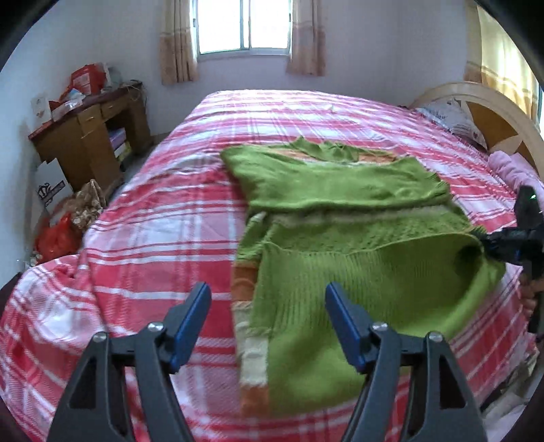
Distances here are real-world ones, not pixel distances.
The point at (400, 221) and the point at (226, 58) are 84 in apart.
Of the point at (231, 108) and the point at (344, 388), the one with the larger depth is the point at (231, 108).
Ranking the point at (226, 58) and the point at (102, 272) by depth, the farther comes out as the point at (226, 58).
From the viewpoint of this photo, the point at (110, 136) is 48 in away.
The point at (444, 219) has a depth from the camera of 10 in.
Judging by eye, the point at (400, 221) is 9 in from the camera.
